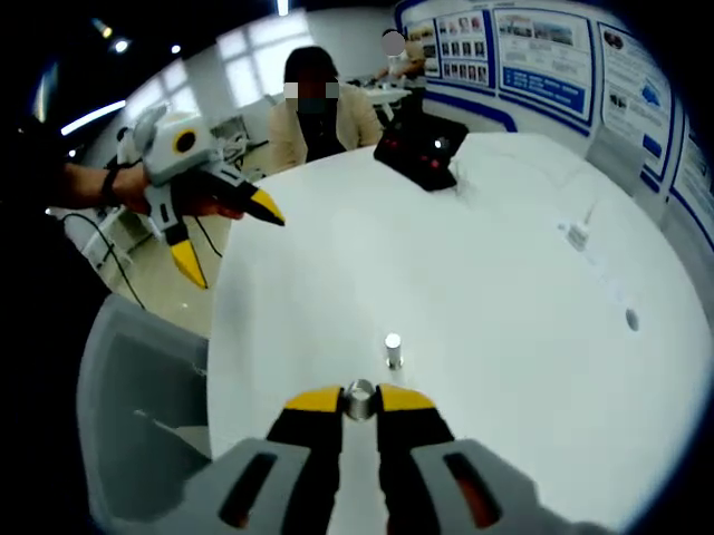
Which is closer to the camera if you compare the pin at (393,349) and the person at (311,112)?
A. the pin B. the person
A
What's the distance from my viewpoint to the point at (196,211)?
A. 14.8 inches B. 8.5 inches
B
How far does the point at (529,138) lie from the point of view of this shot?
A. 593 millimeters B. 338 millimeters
A
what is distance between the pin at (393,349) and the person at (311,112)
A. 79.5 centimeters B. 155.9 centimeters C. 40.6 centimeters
A
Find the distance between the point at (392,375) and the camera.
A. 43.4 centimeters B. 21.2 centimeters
B
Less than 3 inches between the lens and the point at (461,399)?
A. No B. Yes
A
